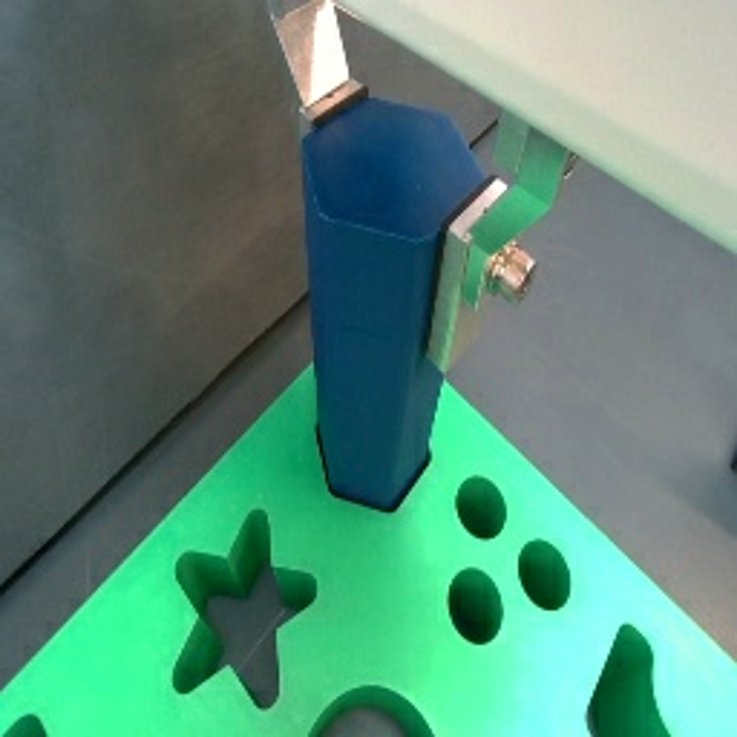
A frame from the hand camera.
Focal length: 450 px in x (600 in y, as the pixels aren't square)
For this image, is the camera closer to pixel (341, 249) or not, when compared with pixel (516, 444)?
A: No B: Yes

B

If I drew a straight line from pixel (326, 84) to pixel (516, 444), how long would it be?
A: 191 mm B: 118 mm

A

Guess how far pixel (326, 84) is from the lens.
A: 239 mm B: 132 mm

B

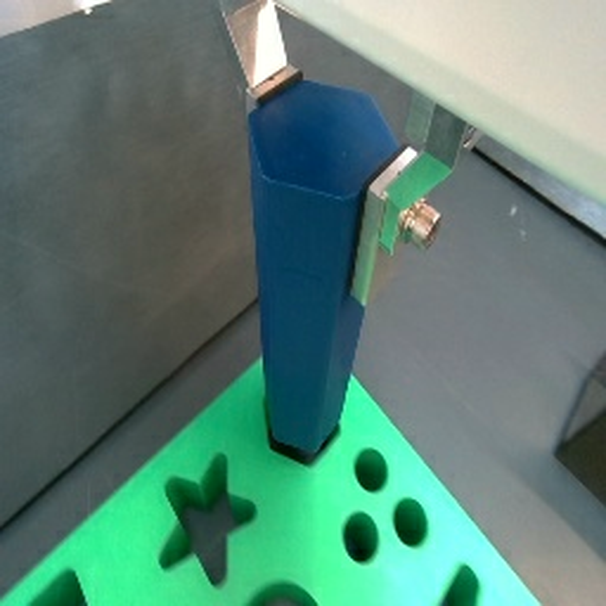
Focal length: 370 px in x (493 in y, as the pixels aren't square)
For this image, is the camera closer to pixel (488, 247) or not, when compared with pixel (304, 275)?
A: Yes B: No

B

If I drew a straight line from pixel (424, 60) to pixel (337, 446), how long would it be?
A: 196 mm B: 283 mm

A

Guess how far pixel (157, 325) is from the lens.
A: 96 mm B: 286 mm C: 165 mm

B

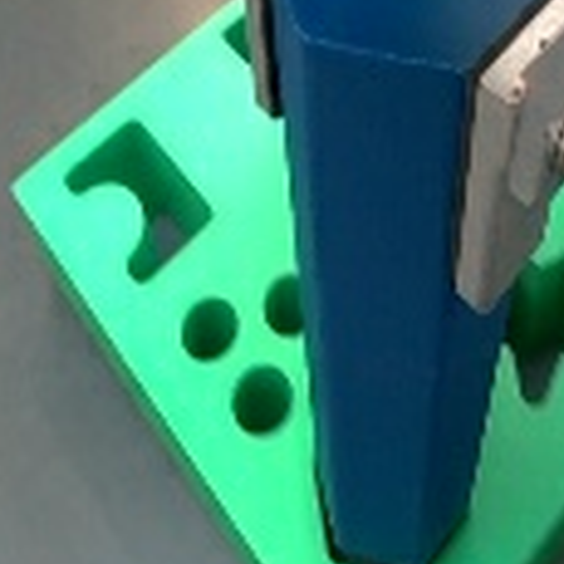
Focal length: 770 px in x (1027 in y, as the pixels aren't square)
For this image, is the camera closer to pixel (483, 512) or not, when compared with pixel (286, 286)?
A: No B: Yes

B

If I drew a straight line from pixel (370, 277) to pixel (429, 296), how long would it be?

11 mm

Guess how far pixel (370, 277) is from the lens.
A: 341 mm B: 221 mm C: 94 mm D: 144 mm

D

